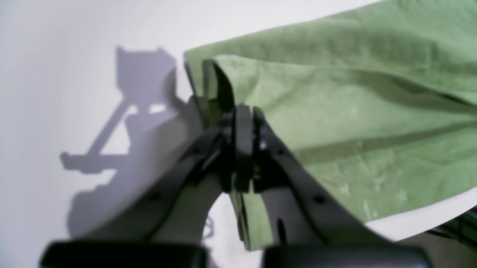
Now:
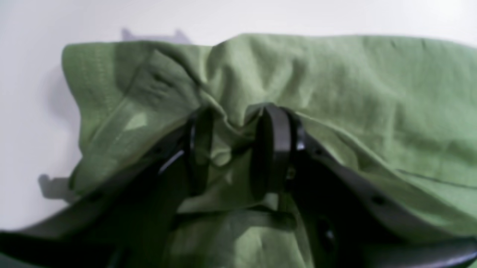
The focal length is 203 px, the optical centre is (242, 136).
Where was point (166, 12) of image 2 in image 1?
out of view
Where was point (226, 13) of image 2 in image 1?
out of view
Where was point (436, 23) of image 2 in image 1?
out of view
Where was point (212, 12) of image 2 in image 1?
out of view
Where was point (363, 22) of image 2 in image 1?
out of view
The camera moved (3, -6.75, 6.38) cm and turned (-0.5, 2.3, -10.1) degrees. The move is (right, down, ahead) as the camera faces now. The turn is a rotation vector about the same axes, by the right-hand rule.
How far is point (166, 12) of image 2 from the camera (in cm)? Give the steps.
Match in image 1: out of view, so can't triangulate
Estimated depth ≈ 10.4 cm
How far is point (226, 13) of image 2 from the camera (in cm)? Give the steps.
Match in image 1: out of view, so can't triangulate
Estimated depth ≈ 10.6 cm
